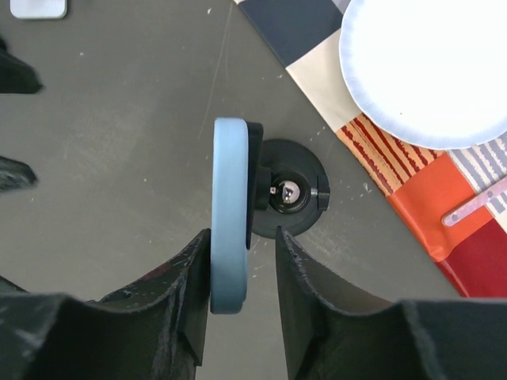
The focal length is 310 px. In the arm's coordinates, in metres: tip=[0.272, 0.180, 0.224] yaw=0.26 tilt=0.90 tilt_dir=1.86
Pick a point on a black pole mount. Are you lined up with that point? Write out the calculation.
Black pole mount: pixel (305, 171)
Where the gripper would land if lowered straight down: (245, 234)
Offset right in the image: about 0.054 m
Offset up in the image: about 0.049 m
Image right, in the arm's axes = (cos(yaw), sin(yaw)) = (cos(0.26), sin(0.26)) = (0.966, 0.257)
Image up, in the arm's axes = (-sin(yaw), cos(yaw)) = (-0.257, 0.966)
Move = offset right * image right + offset up * image up = 0.054 * (0.966, 0.257) + 0.049 * (-0.257, 0.966) = (0.040, 0.061) m
Target = tip + move = (0.272, 0.180) + (0.040, 0.061) = (0.312, 0.241) m
Length of the move = sqrt(0.040^2 + 0.061^2) = 0.073 m
Lined up (within 0.02 m)? 0.073 >= 0.02, so no
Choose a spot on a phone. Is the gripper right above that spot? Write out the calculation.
Phone: pixel (230, 206)
Where the gripper would land if lowered straight down: (245, 234)
Offset right in the image: about -0.003 m
Offset up in the image: about 0.014 m
Image right, in the arm's axes = (cos(yaw), sin(yaw)) = (cos(0.26), sin(0.26)) = (0.966, 0.257)
Image up, in the arm's axes = (-sin(yaw), cos(yaw)) = (-0.257, 0.966)
Move = offset right * image right + offset up * image up = -0.003 * (0.966, 0.257) + 0.014 * (-0.257, 0.966) = (-0.006, 0.013) m
Target = tip + move = (0.272, 0.180) + (-0.006, 0.013) = (0.266, 0.193) m
Length of the move = sqrt((-0.006)^2 + 0.013^2) = 0.014 m
Lined up (within 0.02 m)? 0.014 < 0.02, so yes
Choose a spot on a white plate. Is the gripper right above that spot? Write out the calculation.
White plate: pixel (428, 63)
Where the gripper would land if lowered straight down: (245, 234)
Offset right in the image: about 0.185 m
Offset up in the image: about 0.164 m
Image right, in the arm's axes = (cos(yaw), sin(yaw)) = (cos(0.26), sin(0.26)) = (0.966, 0.257)
Image up, in the arm's axes = (-sin(yaw), cos(yaw)) = (-0.257, 0.966)
Move = offset right * image right + offset up * image up = 0.185 * (0.966, 0.257) + 0.164 * (-0.257, 0.966) = (0.137, 0.206) m
Target = tip + move = (0.272, 0.180) + (0.137, 0.206) = (0.409, 0.386) m
Length of the move = sqrt(0.137^2 + 0.206^2) = 0.247 m
Lined up (within 0.02 m)? 0.247 >= 0.02, so no
